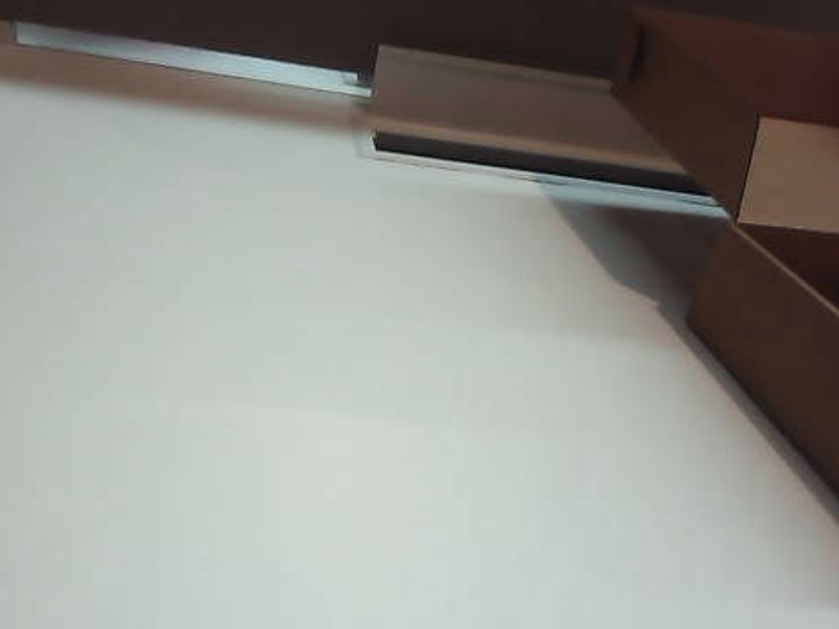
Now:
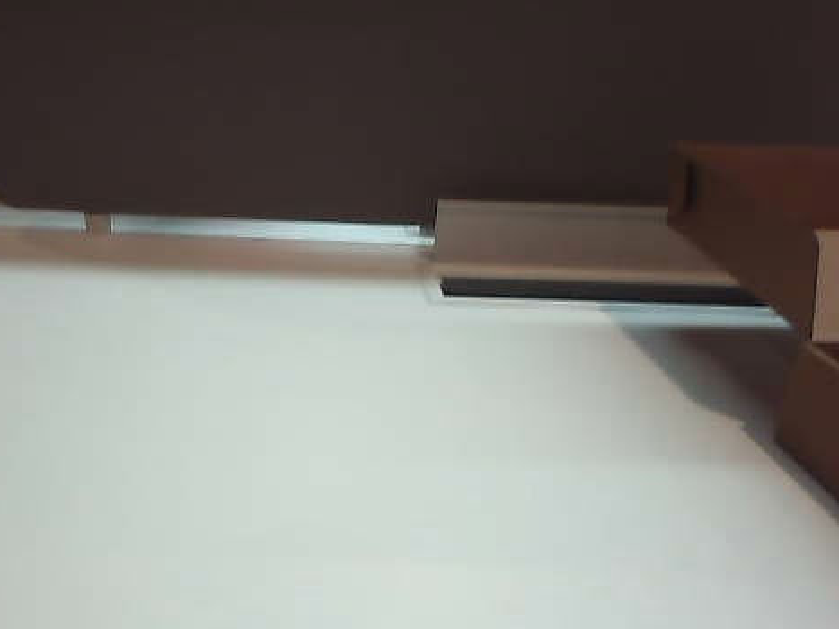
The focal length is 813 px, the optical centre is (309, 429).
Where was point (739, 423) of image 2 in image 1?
[655, 304]
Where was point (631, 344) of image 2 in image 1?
[561, 218]
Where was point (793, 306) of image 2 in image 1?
[722, 187]
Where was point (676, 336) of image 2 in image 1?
[604, 215]
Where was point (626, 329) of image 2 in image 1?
[556, 203]
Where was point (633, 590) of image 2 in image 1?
[538, 454]
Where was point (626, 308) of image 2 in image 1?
[558, 181]
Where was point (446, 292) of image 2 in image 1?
[379, 147]
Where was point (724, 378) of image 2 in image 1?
[646, 259]
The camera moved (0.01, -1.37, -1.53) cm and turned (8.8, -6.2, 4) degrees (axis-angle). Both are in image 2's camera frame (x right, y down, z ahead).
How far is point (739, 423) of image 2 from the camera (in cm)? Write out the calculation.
Match in image 1: (655, 304)
Lens distortion: small
Corrected for the turn = (655, 304) rotated by (-8.8, 6.2, -4) degrees = (753, 399)
Parallax in y = 399 - 423 = -24 px
Pixels from centre = 399 - 429 = -30 px
Depth = (focal length * move down - pixels from centre * move ahead) / parallax = (813 * (-1.37) - (-30) * (-1.53)) / (-24) = (-1113.81 - 45.9) / (-24) = -1159.71 / (-24) = 48.3 cm
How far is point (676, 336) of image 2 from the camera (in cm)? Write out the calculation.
Match in image 1: (604, 215)
Lens distortion: small
Corrected for the turn = (604, 215) rotated by (-8.8, 6.2, -4) degrees = (685, 315)
Parallax in y = 315 - 336 = -21 px
Pixels from centre = 315 - 429 = -114 px
Depth = (focal length * move down - pixels from centre * move ahead) / parallax = (813 * (-1.37) - (-114) * (-1.53)) / (-21) = (-1113.81 - 174.42) / (-21) = -1288.23 / (-21) = 61.3 cm
